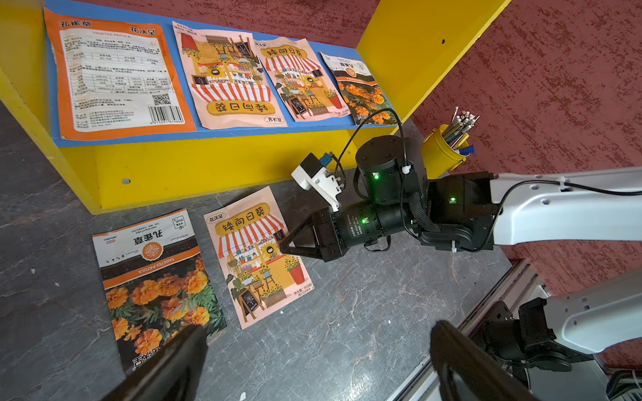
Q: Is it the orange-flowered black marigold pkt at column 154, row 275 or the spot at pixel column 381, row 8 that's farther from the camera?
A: The spot at pixel column 381, row 8.
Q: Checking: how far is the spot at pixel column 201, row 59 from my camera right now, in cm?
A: Roughly 32.1 cm.
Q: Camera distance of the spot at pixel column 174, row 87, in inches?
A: Roughly 11.0 in.
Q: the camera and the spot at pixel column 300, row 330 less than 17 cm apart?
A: No.
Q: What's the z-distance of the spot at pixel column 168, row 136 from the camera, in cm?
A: Roughly 25.5 cm.
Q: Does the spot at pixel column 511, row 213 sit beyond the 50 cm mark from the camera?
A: No.
